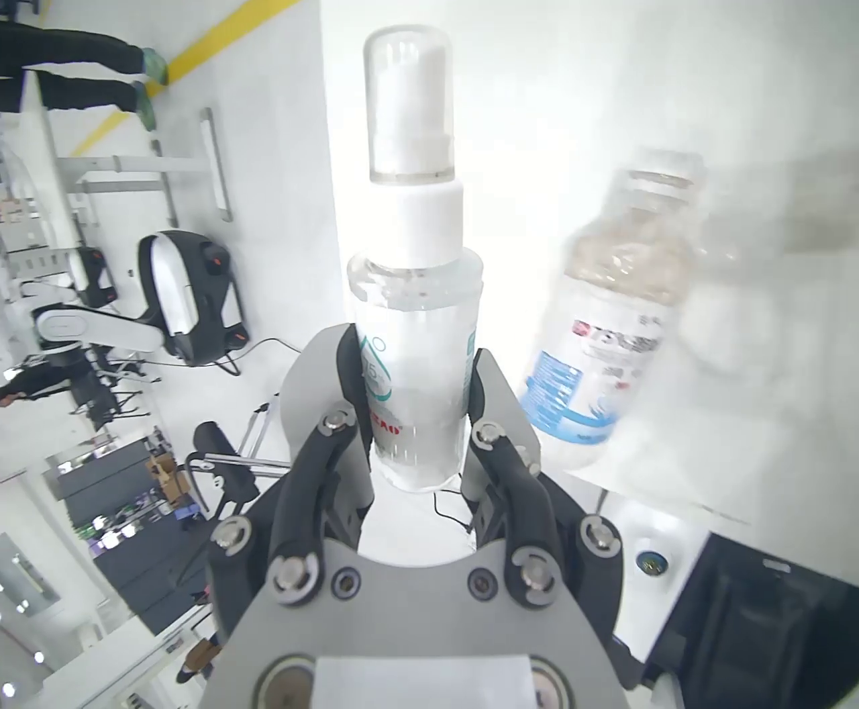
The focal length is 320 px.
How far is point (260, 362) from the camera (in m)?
1.873
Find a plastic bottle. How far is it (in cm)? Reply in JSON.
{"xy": [607, 323], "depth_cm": 15.8}
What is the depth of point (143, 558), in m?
4.385
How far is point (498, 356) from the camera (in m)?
0.270
